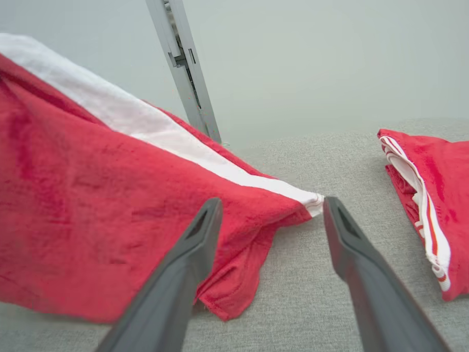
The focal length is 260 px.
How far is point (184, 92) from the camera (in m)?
0.695
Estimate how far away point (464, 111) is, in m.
0.702
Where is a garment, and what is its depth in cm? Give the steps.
Location: (62, 206)
Endpoints: (45, 313), (156, 107)
Size in the image = sqrt((156 - 45)^2 + (313 - 107)^2) = 234 px
Actual size ≈ 18.0 cm
Distance = focal length * actual size / size in the image = 260 * 18.0 / 234 = 20.0 cm
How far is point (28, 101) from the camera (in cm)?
17.4
